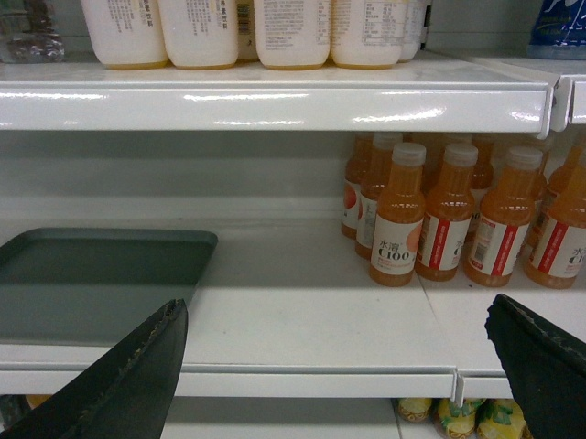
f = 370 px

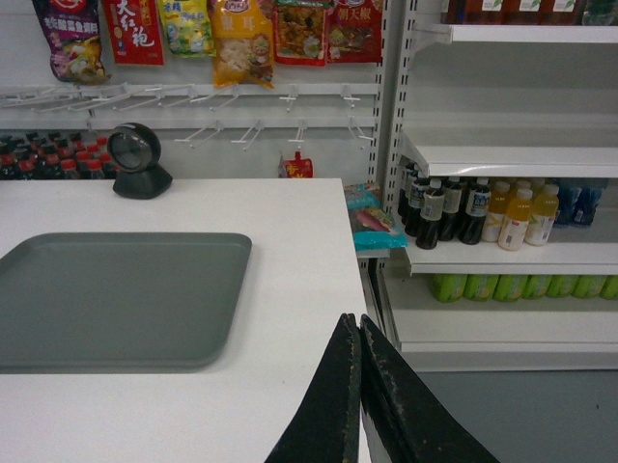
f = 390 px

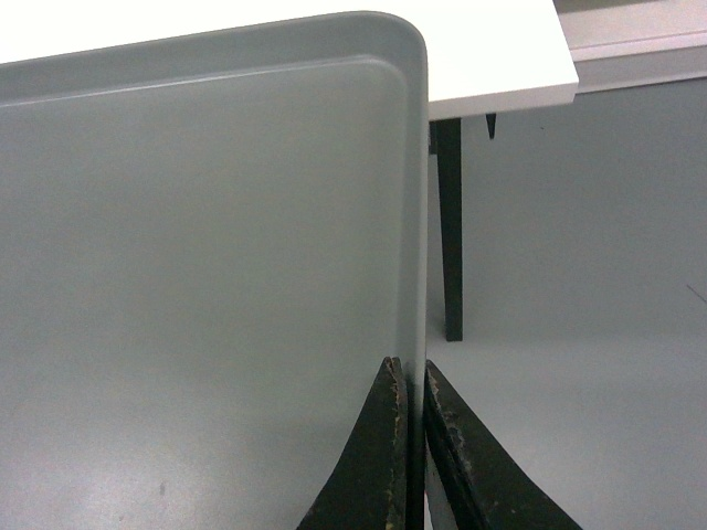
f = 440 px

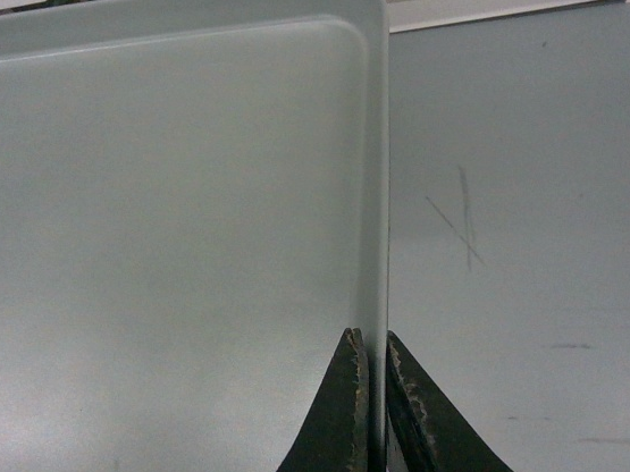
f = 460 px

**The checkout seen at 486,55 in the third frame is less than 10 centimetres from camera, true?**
No

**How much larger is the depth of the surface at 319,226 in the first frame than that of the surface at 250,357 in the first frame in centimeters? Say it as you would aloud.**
Twenty-six centimetres

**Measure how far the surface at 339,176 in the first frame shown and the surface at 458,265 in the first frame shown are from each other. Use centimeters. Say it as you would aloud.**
Twenty-five centimetres

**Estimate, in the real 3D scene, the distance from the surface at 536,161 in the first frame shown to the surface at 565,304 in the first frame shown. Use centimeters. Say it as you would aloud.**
Twenty centimetres

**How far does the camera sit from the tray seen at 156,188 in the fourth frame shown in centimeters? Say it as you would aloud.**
Fifteen centimetres

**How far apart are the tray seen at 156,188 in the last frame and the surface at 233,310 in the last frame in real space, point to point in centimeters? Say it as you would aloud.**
Five centimetres

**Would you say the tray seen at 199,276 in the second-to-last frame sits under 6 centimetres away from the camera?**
No

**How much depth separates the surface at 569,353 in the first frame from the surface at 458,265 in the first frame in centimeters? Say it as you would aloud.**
Forty-eight centimetres

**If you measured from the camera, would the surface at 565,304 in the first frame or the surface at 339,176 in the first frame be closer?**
The surface at 565,304 in the first frame

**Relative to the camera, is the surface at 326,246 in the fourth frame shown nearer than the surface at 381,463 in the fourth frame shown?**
No

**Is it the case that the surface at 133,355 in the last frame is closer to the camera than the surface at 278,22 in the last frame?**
Yes

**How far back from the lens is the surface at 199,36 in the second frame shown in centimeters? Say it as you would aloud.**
One hundred four centimetres

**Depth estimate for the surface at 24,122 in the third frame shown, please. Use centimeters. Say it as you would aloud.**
Twenty-one centimetres

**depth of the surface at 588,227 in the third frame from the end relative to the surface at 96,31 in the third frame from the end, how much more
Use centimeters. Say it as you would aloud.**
Twenty-six centimetres

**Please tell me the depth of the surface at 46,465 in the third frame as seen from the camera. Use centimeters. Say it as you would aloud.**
Eleven centimetres

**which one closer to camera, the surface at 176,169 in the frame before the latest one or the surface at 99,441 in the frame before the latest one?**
The surface at 99,441 in the frame before the latest one

